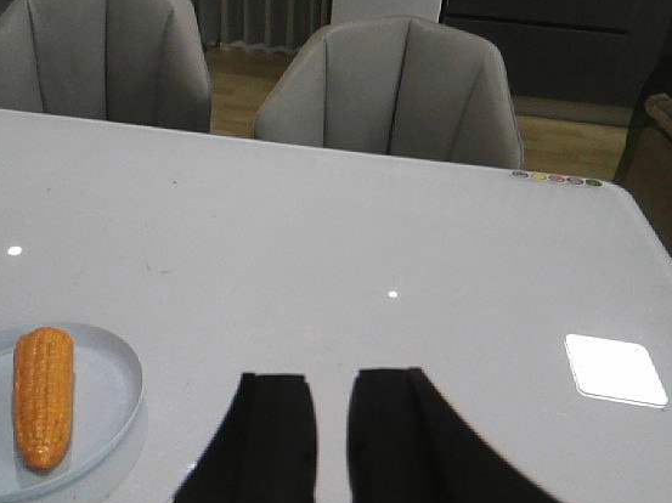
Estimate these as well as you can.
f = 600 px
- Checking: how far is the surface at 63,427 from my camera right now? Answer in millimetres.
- around 450 millimetres
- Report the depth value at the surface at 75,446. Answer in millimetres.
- around 466 millimetres
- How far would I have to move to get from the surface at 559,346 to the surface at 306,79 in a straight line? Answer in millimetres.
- around 686 millimetres
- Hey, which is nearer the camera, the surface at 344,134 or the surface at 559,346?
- the surface at 559,346
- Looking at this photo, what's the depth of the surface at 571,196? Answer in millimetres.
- around 912 millimetres
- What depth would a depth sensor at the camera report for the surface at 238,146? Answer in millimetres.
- around 970 millimetres
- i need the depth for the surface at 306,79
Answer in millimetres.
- around 1092 millimetres
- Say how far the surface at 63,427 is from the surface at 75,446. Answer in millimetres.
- around 26 millimetres
